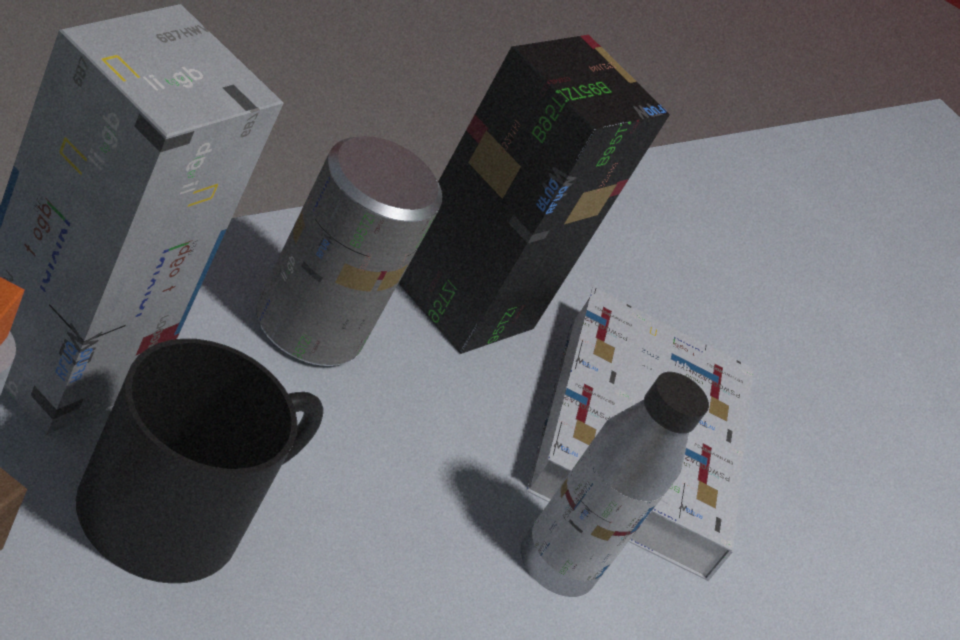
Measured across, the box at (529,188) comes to 4 inches.
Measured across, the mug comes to 3 inches.
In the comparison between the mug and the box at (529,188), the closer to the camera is the mug.
